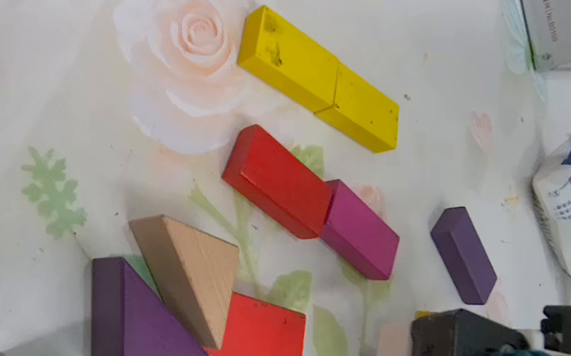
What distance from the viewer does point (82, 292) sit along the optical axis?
18.2 centimetres

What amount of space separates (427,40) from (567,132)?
9.93 inches

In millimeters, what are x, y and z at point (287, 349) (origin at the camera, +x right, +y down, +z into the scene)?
(-1, 79, 236)

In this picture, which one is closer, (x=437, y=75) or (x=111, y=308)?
(x=111, y=308)

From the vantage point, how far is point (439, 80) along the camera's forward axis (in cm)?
40.7

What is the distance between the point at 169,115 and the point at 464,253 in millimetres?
238

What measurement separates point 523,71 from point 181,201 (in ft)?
1.354

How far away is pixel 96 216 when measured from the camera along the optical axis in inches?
7.52

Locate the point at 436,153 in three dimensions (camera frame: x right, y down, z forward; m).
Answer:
(0.106, -0.017, 0.387)

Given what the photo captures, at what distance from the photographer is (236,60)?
0.261 m

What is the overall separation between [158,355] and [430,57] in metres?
0.315

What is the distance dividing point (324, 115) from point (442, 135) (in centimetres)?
13.8

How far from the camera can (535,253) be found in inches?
18.79

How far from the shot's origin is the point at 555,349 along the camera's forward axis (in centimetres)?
23.9

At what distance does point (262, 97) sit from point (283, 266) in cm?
8.8

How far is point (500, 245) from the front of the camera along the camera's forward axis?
1.429 ft

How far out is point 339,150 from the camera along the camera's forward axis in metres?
0.310

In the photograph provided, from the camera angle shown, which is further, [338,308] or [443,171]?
[443,171]

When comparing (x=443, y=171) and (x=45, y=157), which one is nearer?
(x=45, y=157)

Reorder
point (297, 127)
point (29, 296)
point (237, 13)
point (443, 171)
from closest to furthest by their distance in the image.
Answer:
point (29, 296), point (237, 13), point (297, 127), point (443, 171)

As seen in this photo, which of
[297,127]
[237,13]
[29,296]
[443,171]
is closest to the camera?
[29,296]

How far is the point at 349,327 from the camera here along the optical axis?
293 mm

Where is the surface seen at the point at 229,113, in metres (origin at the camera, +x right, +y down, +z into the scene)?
(-0.032, -0.032, 0.252)
